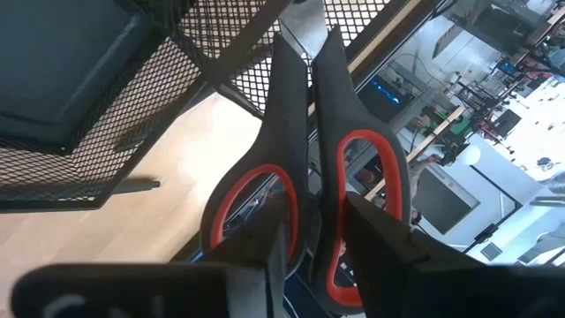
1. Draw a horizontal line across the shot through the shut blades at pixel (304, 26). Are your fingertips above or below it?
below
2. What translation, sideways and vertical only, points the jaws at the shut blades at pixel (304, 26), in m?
left 0.002 m; up 0.064 m
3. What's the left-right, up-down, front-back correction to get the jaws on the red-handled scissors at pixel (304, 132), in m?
left 0.003 m; up 0.028 m; forward 0.004 m
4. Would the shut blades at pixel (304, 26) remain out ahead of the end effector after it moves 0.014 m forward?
yes
